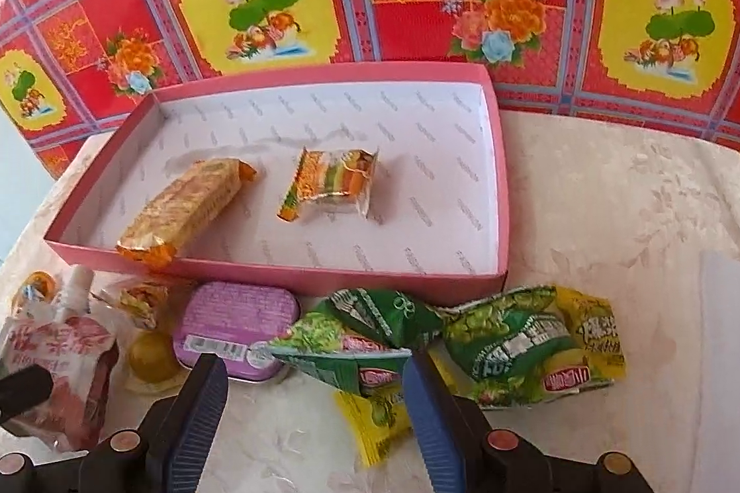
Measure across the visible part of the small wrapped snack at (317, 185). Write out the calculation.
True size ≈ 4.4 cm
Opposite edges: (289, 185), (370, 186)
Size in the image = √((370 − 289)² + (186 − 185)²) = 81 px
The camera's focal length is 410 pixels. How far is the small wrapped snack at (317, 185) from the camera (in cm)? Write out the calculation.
Distance from the camera = focal length × true size ÷ size in the image = 410 × 4.4 ÷ 81 = 22.3 cm
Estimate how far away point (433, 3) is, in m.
0.218
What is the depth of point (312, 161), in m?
0.225
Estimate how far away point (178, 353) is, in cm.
18.0
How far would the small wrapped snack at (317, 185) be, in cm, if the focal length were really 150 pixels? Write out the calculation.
Distance from the camera = focal length × true size ÷ size in the image = 150 × 4.4 ÷ 81 = 8.1 cm
